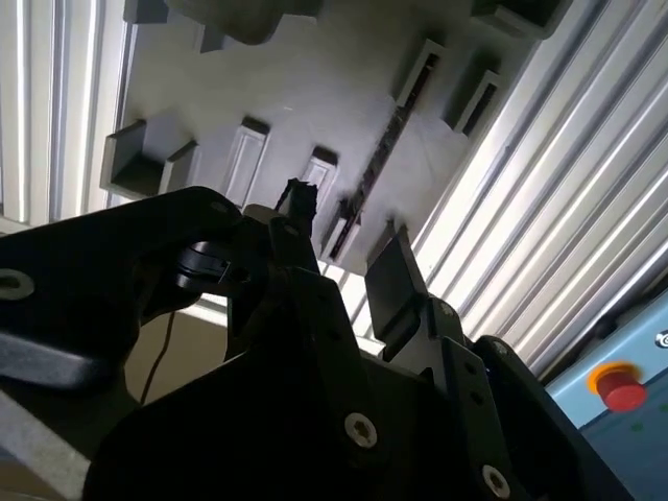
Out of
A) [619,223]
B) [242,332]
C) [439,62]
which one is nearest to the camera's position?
[242,332]

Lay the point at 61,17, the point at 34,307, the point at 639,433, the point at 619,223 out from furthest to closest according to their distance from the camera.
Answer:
the point at 639,433, the point at 619,223, the point at 61,17, the point at 34,307

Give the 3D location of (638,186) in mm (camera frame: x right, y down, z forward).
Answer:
(203, -42, 271)

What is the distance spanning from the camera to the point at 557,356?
0.349m

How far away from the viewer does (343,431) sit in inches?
2.41

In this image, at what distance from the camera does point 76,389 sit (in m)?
0.060

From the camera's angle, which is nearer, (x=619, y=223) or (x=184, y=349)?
(x=619, y=223)

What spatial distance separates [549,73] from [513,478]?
24.3 cm

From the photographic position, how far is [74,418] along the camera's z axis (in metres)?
0.058

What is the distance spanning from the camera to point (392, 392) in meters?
0.083

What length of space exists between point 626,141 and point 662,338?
0.145 metres

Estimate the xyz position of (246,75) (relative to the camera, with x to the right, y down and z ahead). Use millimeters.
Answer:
(-50, -102, 240)

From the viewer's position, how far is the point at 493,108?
0.223m

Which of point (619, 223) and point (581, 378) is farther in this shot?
point (581, 378)

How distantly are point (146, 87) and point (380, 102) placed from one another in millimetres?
141

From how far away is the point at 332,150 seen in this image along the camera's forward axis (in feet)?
0.856

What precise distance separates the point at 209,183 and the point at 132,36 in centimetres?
9.5

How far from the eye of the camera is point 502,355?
4.32 inches

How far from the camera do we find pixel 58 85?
10.03 inches

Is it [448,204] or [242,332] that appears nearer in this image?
[242,332]

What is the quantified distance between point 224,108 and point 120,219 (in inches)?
7.31

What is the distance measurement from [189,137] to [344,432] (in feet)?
0.789

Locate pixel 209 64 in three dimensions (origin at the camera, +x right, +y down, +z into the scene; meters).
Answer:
(-0.072, -0.108, 0.238)
